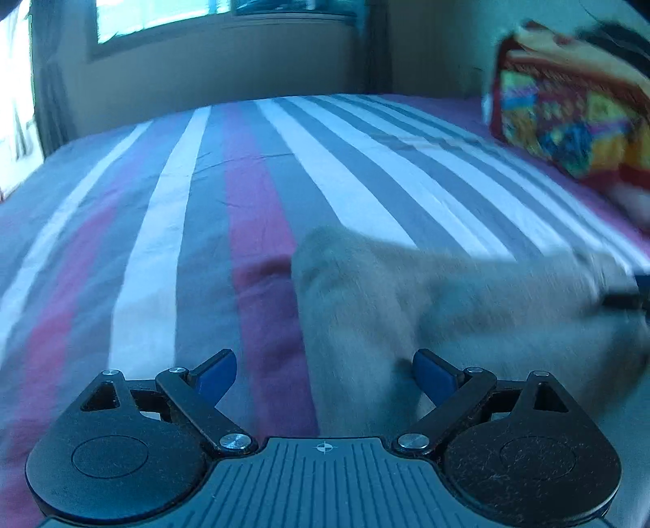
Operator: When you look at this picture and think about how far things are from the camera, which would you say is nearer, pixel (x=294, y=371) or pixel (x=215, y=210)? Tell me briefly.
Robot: Pretty sure it's pixel (x=294, y=371).
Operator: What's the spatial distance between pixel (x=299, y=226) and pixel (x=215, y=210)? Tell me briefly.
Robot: Straight line: 9.9 cm.
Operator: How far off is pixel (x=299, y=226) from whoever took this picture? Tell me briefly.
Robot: It's about 27.6 cm away.
